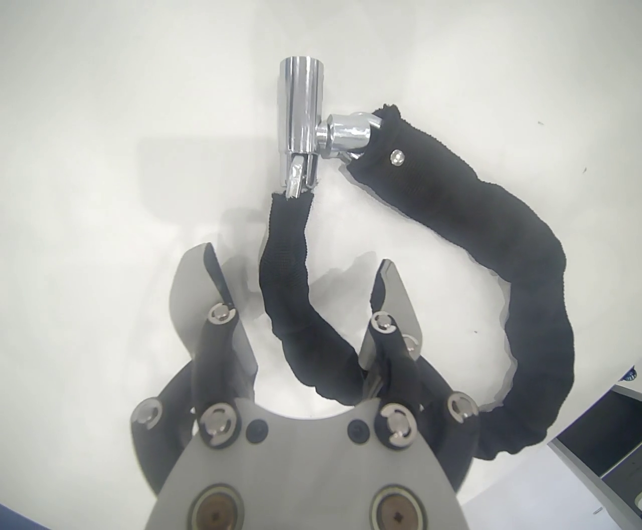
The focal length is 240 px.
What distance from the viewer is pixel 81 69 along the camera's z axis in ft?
0.301

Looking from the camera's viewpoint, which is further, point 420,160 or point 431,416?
point 420,160

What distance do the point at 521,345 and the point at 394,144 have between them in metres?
0.159

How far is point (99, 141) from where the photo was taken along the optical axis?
0.102m

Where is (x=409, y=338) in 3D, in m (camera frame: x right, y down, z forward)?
(0.036, 0.026, 0.087)

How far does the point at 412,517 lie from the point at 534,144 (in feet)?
0.570

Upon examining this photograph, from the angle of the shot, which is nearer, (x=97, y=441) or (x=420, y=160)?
(x=420, y=160)

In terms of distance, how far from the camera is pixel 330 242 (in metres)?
0.131

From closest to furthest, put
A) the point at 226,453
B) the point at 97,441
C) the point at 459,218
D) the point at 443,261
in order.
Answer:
the point at 226,453 < the point at 459,218 < the point at 443,261 < the point at 97,441

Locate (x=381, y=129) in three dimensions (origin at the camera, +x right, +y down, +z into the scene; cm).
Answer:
(3.1, -5.9, 10.3)

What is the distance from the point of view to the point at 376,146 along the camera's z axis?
104 mm

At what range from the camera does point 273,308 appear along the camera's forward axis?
118mm

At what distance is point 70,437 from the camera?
15.9cm

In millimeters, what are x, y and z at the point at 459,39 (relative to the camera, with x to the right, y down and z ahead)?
(70, -107, 104)

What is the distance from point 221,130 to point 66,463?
277 millimetres

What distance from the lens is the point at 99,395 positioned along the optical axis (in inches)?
5.83

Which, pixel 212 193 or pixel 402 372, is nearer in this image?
pixel 402 372

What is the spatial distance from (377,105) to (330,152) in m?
0.036

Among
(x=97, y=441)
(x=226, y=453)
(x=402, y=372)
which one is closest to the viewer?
(x=226, y=453)

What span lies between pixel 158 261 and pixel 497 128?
7.50 inches

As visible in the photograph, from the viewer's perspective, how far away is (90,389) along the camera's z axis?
0.478 ft

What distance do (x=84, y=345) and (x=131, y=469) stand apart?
121 mm

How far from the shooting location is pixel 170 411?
0.067 metres
